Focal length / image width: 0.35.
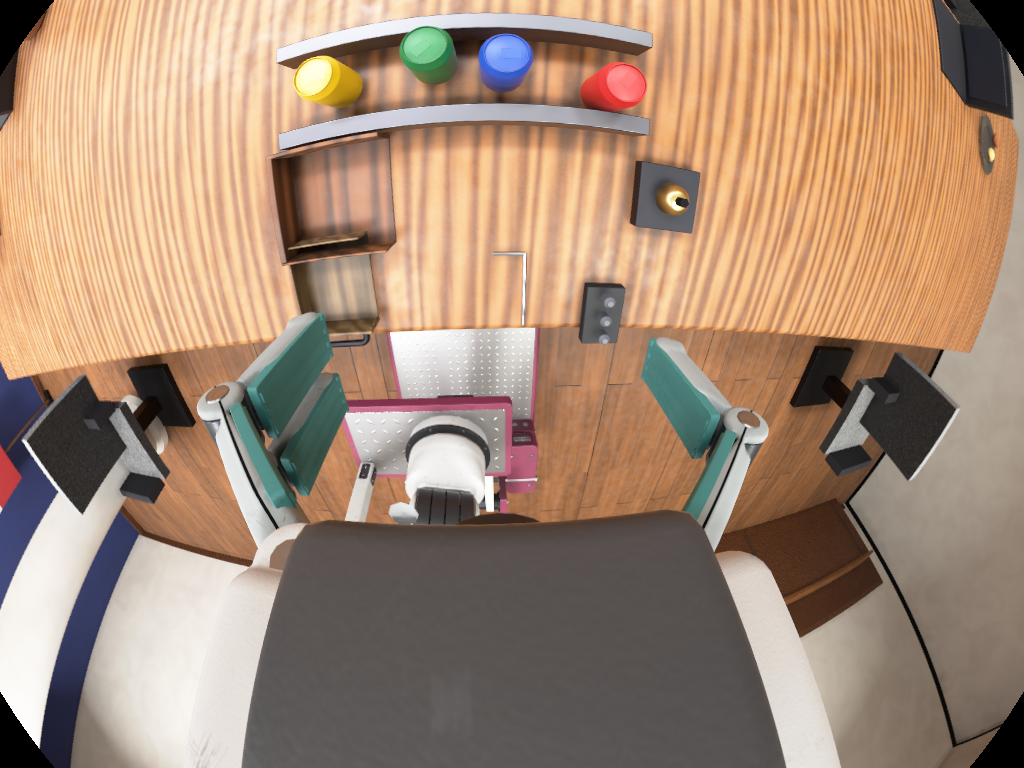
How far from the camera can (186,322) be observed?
1.825ft

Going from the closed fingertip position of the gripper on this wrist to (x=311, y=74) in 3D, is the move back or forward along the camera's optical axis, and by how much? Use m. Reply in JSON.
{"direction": "forward", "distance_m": 0.144}

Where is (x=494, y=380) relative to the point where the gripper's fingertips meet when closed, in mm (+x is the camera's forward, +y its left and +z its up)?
(1195, 57, 4)

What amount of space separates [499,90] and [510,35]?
4.32 inches

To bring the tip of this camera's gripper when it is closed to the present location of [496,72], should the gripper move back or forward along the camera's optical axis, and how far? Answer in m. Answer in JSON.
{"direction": "forward", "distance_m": 0.180}

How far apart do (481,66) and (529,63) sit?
5.8cm

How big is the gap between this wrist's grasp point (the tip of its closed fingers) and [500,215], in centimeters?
46.9

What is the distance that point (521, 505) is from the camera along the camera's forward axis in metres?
2.184

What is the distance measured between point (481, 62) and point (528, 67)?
0.057 metres

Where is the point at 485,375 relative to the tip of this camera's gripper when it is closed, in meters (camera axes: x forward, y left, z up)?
(1.179, 0.089, 0.022)

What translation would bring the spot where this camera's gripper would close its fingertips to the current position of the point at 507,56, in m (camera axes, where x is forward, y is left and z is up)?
(0.165, -0.003, 0.373)

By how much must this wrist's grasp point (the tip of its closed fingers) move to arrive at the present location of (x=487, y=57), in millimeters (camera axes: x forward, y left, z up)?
(165, 21, 372)

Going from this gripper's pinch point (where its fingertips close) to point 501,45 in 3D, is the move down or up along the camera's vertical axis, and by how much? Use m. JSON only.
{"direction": "up", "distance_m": 0.386}

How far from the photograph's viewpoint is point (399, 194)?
0.490 metres

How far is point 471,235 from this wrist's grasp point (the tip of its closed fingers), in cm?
47.2

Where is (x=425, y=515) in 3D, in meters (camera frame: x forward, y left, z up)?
(0.509, 0.131, -0.199)

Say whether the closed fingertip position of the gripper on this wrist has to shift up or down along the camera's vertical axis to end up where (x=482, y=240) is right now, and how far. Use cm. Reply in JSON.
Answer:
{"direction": "up", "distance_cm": 22.2}

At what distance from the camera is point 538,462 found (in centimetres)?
195.6

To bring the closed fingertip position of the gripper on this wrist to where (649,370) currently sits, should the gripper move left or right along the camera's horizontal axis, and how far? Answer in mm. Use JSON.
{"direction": "right", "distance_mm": 61}

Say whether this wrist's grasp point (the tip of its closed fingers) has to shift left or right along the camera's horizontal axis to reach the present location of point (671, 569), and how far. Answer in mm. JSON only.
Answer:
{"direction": "right", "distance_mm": 18}
